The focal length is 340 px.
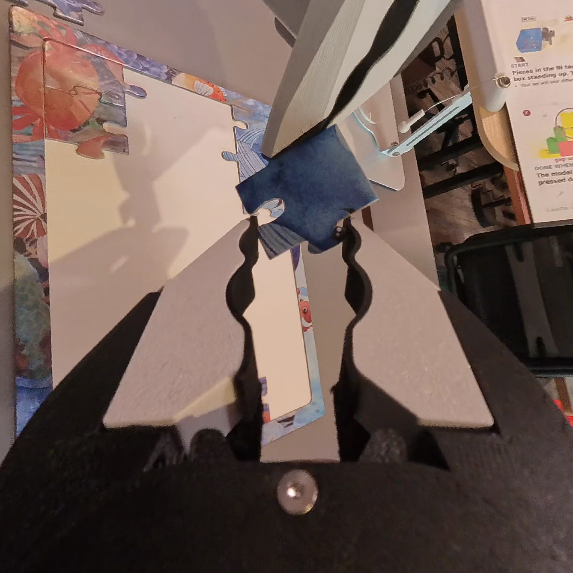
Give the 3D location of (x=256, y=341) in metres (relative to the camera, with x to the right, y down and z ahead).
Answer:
(-0.023, 0.043, 0.286)

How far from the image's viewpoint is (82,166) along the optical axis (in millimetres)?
217

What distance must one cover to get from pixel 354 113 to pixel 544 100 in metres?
0.21

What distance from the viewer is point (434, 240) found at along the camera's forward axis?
2.30 meters

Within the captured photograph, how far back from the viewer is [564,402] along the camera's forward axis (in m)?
1.28

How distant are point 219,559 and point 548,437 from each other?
5.7 cm

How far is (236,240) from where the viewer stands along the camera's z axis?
0.11 meters

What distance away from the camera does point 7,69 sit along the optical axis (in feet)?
0.64

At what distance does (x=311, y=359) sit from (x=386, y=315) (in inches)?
9.69

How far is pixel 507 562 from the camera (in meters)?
0.05

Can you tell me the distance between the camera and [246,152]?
306mm

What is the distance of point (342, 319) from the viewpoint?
36.2 centimetres

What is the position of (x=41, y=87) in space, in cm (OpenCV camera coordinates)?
(-14.9, -12.2, 20.6)

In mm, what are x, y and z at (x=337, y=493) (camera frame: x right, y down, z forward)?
(7, 29, 52)

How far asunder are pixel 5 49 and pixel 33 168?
0.239 feet

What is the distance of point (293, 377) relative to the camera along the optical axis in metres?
0.31

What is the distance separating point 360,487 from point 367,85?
134 millimetres
